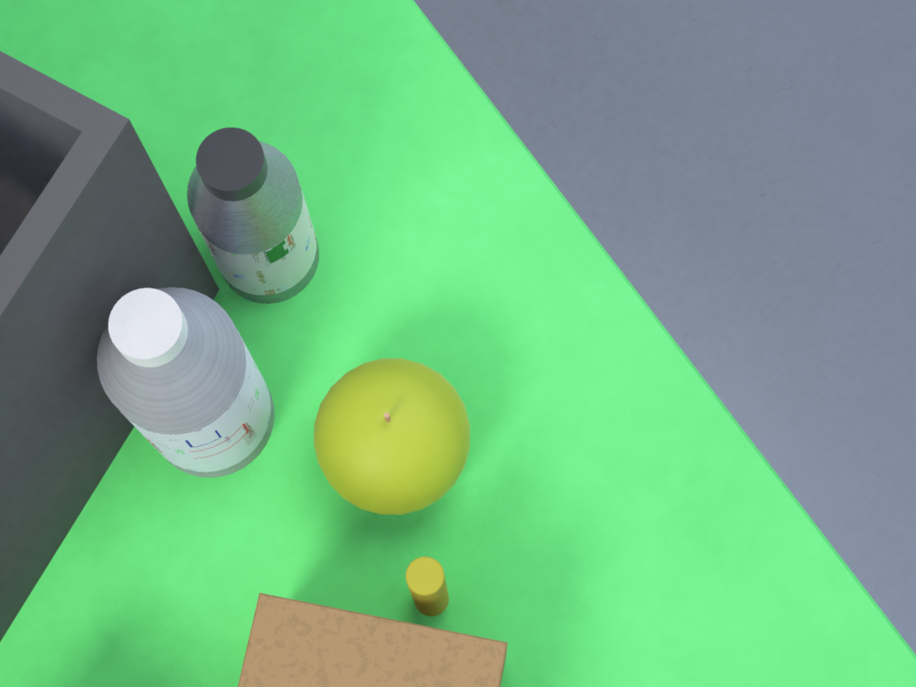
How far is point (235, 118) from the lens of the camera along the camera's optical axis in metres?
0.87

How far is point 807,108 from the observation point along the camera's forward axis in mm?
1729

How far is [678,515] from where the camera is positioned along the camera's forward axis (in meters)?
0.81

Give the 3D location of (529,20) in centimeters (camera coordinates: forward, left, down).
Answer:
(176.2, -7.7, -34.7)

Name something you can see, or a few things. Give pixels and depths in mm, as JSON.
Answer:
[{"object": "bottle", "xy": [185, 380], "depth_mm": 690}]

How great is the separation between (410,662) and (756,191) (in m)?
1.09

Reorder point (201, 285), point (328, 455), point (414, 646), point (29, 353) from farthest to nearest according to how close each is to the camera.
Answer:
point (201, 285) → point (328, 455) → point (414, 646) → point (29, 353)

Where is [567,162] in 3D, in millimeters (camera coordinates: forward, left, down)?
(1717, -115, -189)

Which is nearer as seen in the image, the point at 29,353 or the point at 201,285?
the point at 29,353

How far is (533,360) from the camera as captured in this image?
2.726ft

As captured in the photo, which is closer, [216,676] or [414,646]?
[414,646]

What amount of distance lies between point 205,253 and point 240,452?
0.12m

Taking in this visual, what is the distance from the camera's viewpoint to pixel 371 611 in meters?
0.80

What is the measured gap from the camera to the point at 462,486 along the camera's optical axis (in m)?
0.81

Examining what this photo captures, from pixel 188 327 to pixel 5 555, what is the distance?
0.15 metres

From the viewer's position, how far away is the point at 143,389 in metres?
0.69

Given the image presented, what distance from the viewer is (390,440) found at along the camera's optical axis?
751 mm

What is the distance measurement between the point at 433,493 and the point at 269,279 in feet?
0.44
